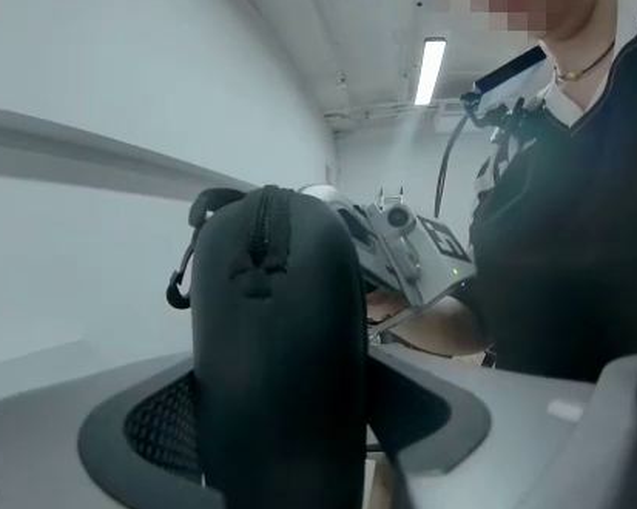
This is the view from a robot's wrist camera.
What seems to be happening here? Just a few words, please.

Gripping a black zippered case

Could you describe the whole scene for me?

A black case with a zipper and a clip stands upright close to the camera, between the dark grey jaws of a gripper. Behind it, a person in a dark top with a light collar is beside a grey device with a small glowing light. The room has white walls and a lit strip light on the ceiling.

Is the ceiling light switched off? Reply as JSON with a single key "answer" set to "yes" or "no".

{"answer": "no"}

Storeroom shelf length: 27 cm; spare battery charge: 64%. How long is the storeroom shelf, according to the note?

The storeroom shelf is 27 cm long.

What distance separates the case located at x=276, y=372 from the camera? (in m)

Roughly 0.07 m

How far is pixel x=361, y=142 from where the picture was taken? (in m)

Roughly 3.61 m

So how far is pixel x=411, y=176 from the case located at x=276, y=372? (in m)

Roughly 3.85 m

